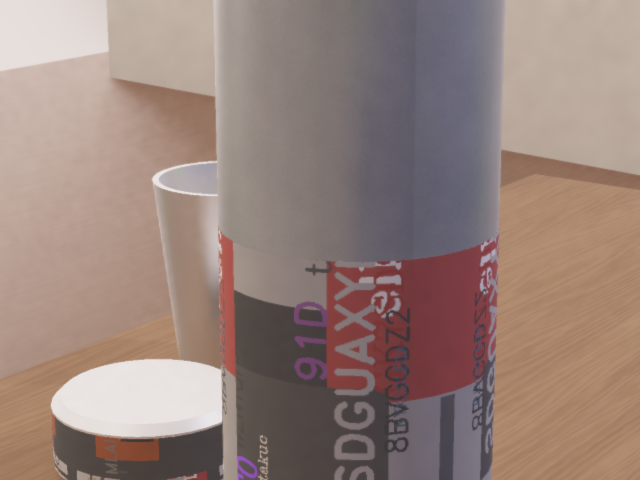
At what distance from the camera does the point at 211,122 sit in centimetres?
521.5

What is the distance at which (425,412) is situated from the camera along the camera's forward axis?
462mm

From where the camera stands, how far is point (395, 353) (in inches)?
17.84

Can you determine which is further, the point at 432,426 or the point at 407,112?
the point at 432,426

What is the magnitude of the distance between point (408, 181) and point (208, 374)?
10.88 inches

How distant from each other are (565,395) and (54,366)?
0.262 meters

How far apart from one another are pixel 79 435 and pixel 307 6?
280mm

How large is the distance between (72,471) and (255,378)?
8.35 inches

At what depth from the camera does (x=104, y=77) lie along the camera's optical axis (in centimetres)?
607.0

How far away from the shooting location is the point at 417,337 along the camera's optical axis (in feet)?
1.489

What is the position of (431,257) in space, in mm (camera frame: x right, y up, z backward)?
(32, -5, -449)

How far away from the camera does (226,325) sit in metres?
0.479

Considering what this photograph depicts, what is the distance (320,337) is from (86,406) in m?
0.232

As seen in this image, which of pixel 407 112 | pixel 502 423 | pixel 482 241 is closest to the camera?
pixel 407 112

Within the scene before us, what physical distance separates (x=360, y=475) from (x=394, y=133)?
10.4 cm

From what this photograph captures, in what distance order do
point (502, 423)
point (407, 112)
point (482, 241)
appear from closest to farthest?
point (407, 112) → point (482, 241) → point (502, 423)

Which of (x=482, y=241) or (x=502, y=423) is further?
(x=502, y=423)

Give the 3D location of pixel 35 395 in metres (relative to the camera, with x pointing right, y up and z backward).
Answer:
(-0.141, -0.077, -0.766)

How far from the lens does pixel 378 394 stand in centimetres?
45.6

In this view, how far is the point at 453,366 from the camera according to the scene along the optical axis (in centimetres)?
46.3

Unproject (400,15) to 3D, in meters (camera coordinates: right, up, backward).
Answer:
(0.022, 0.062, -0.426)

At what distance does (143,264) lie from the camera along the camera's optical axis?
3.620 m

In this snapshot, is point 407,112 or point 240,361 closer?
point 407,112
